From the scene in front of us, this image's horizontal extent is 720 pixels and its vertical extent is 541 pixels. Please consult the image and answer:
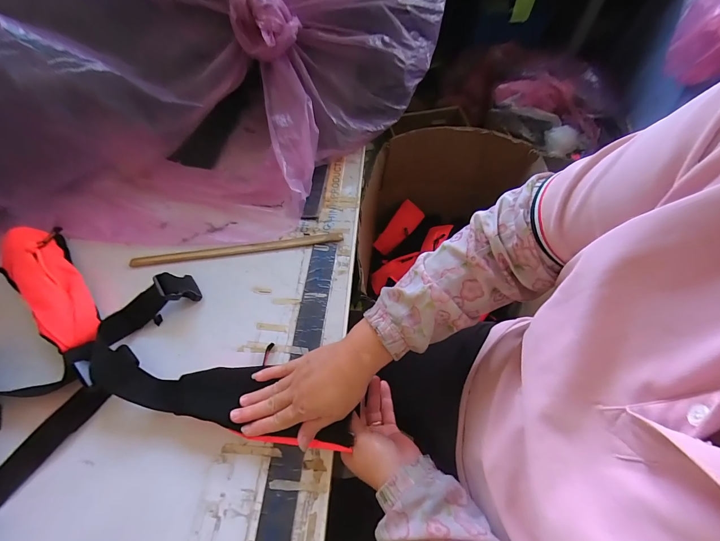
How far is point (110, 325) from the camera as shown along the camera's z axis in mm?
433

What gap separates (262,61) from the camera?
494 mm

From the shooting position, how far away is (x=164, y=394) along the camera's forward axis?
0.385 metres

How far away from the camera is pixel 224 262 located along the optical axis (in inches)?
19.87

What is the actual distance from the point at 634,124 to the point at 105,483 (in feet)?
5.032

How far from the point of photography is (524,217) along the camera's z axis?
293mm

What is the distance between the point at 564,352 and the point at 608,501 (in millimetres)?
85

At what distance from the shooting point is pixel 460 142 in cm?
102.1

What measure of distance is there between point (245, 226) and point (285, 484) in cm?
37.6

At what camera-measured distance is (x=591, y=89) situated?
1082 mm

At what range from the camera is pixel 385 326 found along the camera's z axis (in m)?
0.337

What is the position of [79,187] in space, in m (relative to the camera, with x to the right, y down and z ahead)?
(-0.476, -0.142, 0.538)

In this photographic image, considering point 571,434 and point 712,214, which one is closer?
point 712,214

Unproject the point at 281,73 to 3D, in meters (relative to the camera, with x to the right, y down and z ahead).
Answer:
(-0.126, -0.316, 0.509)

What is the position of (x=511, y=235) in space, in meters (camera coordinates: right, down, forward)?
(0.146, -0.034, 0.305)

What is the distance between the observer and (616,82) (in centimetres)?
106.6

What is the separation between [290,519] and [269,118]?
55.3cm

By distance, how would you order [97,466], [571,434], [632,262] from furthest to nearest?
[97,466]
[571,434]
[632,262]

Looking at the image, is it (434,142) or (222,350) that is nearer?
(222,350)

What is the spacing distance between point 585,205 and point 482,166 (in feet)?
3.214

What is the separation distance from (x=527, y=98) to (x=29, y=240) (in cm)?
133.3

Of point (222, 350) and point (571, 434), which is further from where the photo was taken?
point (222, 350)

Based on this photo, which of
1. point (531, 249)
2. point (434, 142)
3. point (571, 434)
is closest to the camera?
point (571, 434)
